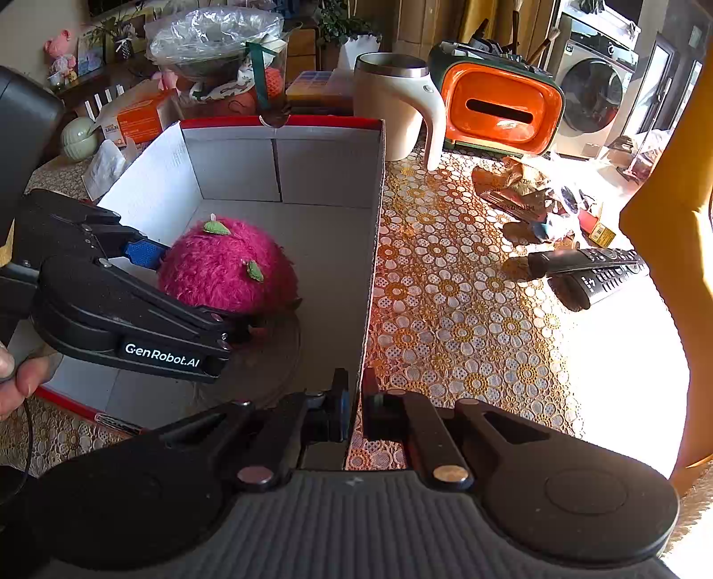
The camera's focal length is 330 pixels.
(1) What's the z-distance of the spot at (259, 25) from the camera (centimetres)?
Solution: Somewhere near 34.2 cm.
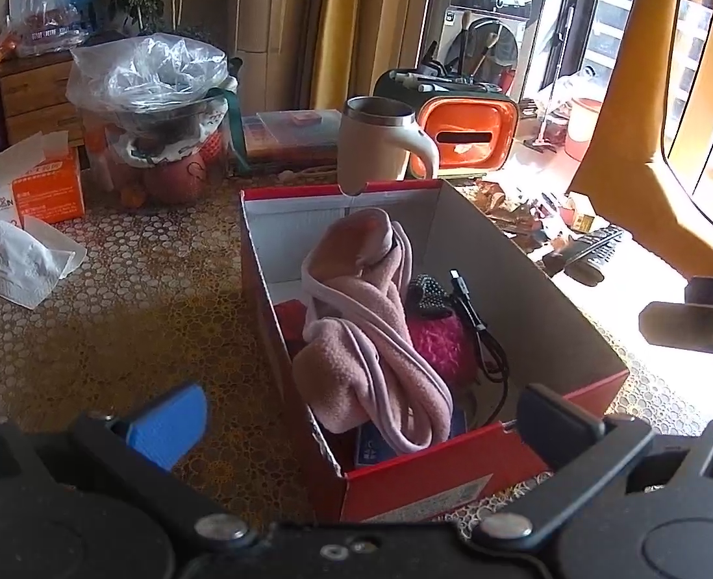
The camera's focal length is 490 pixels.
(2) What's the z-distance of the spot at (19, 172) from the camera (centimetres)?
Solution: Somewhere near 44.4 cm.
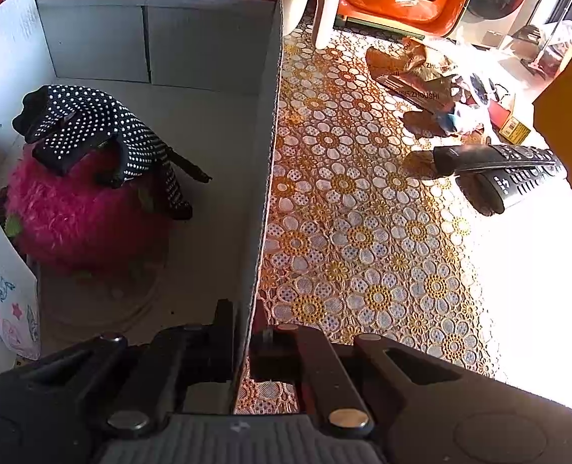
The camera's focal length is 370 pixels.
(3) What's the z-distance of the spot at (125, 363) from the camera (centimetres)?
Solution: Somewhere near 7.4 cm.
